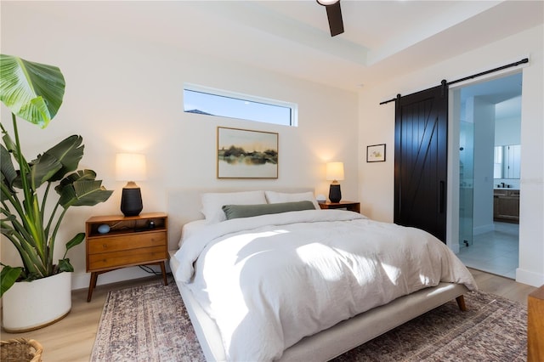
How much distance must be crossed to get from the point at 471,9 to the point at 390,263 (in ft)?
8.79

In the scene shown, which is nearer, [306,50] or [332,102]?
[306,50]

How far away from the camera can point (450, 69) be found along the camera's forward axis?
3.32m

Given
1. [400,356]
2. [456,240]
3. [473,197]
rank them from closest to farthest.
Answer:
1. [400,356]
2. [456,240]
3. [473,197]

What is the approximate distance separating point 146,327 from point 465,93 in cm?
578

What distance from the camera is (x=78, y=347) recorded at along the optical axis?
1.67 m

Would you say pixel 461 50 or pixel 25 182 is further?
pixel 461 50

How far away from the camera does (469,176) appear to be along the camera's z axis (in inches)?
164

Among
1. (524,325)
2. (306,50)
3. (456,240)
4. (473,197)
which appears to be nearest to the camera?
(524,325)

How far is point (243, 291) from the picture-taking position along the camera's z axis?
1253mm

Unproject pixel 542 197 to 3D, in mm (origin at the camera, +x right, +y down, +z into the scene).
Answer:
(2831, 173, 2588)

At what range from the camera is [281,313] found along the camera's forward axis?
1206 millimetres

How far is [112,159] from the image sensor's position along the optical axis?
2.68 meters

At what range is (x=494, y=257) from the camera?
3.44 m

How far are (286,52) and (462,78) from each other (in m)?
2.29

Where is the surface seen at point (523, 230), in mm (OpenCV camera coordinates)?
(2771, 549, 2730)

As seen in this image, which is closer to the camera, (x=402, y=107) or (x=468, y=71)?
(x=468, y=71)

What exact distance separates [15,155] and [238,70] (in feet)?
8.21

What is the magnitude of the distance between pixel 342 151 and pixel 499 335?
3.11 metres

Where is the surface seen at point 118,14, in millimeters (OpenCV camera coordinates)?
(-1475, -1606, 2379)

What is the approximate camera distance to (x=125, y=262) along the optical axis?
7.79 feet

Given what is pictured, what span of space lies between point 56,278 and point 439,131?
4529mm

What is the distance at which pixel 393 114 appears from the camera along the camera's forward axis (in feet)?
13.2
